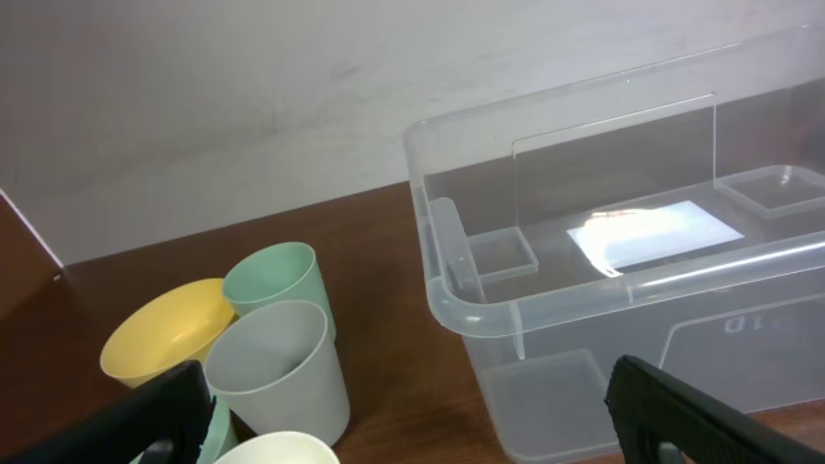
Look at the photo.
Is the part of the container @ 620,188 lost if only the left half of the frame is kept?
Yes

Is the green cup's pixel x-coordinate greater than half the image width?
No

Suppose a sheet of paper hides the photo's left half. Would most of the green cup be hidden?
Yes

